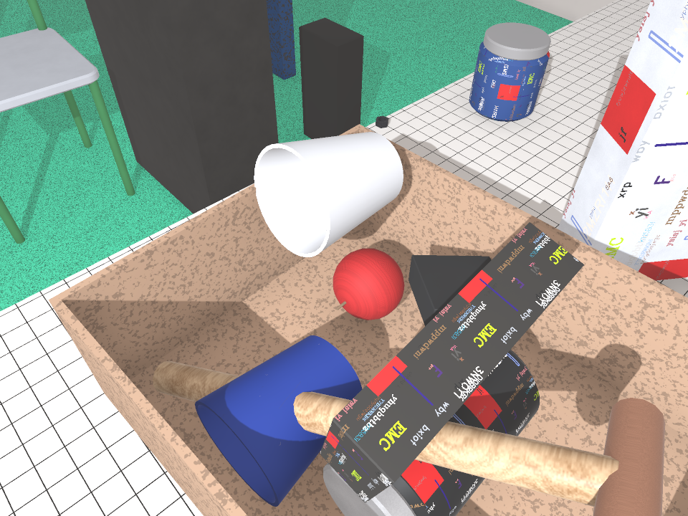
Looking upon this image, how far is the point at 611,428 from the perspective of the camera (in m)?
0.28

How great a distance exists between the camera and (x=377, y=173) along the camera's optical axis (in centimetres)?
41.7

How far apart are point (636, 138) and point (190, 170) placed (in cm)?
143.4

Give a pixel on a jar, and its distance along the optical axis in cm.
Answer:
(509,71), 67.7 cm

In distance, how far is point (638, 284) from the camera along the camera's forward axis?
376mm

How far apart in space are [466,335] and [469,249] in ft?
0.73

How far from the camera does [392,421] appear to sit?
0.24m

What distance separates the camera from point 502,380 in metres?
0.36

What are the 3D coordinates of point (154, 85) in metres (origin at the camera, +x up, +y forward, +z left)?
(0.492, 1.532, 0.541)

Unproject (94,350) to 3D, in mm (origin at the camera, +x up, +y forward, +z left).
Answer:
(-56, 325, 151)

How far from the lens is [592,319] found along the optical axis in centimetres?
42.1

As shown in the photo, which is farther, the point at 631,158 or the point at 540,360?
the point at 540,360

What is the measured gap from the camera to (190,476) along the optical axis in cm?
29.5

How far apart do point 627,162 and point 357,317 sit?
0.821 feet

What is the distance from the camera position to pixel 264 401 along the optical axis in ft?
1.12

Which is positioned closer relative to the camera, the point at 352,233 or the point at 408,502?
the point at 408,502

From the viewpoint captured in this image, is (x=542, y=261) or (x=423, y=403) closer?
(x=423, y=403)

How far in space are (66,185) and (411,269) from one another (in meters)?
1.86
